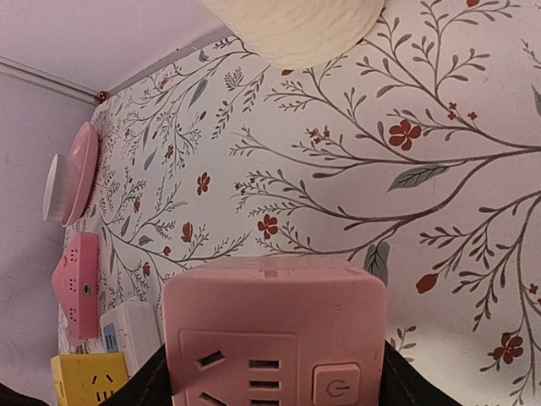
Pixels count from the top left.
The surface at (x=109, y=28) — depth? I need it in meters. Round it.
0.30m

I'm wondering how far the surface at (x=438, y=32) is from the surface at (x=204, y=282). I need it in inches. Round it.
6in

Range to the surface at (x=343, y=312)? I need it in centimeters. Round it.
7cm

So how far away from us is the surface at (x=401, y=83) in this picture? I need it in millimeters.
128mm

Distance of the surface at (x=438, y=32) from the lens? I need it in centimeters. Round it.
12cm

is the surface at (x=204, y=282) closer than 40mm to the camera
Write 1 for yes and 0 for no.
0

